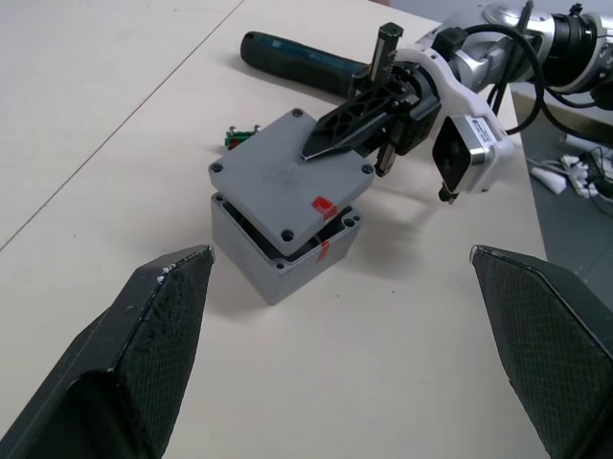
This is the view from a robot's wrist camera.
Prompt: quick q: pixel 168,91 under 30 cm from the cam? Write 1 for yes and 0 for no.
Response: 0

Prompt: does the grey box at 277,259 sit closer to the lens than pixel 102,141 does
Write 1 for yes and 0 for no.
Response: 1

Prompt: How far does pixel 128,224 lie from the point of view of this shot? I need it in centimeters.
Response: 26.5 cm

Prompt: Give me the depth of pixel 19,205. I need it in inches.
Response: 10.2 in

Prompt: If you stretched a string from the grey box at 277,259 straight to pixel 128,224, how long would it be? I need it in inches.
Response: 4.6 in

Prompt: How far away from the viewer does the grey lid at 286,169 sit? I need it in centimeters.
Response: 23.0 cm

